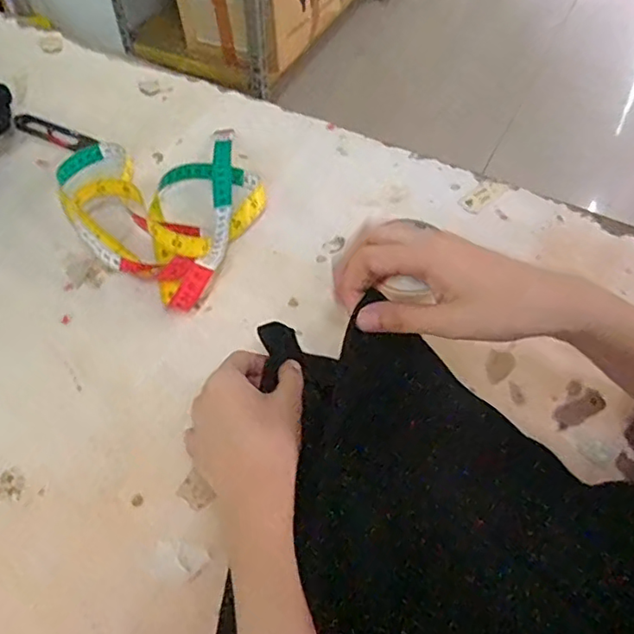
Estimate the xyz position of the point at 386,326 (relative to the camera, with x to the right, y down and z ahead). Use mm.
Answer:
(41, 5, 341)

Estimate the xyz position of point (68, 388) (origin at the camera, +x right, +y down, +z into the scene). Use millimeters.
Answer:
(-189, 54, 442)

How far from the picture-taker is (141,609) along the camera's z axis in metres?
0.357

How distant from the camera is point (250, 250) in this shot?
523 millimetres

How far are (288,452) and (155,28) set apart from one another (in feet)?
5.584

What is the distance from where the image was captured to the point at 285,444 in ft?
1.121

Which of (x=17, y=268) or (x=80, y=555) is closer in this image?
(x=80, y=555)

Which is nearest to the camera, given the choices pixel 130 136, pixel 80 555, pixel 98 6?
pixel 80 555

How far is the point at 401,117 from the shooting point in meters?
2.303

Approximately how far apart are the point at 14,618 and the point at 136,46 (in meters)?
1.774

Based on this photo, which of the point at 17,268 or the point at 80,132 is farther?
the point at 80,132

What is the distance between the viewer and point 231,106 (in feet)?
2.088

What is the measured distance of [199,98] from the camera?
648mm

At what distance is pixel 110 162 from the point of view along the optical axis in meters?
0.577

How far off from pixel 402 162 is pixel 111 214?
288mm

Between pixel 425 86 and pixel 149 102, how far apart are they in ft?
6.136

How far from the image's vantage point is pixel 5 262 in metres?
0.514

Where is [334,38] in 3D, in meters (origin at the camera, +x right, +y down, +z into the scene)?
(0.064, -1.006, 2.096)

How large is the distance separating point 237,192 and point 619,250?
35.4 centimetres

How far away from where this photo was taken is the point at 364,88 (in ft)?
7.254

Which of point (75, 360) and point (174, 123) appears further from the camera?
point (174, 123)

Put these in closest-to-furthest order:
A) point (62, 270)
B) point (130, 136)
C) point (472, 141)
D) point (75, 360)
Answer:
point (75, 360)
point (62, 270)
point (130, 136)
point (472, 141)

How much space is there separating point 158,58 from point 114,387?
158.9 centimetres
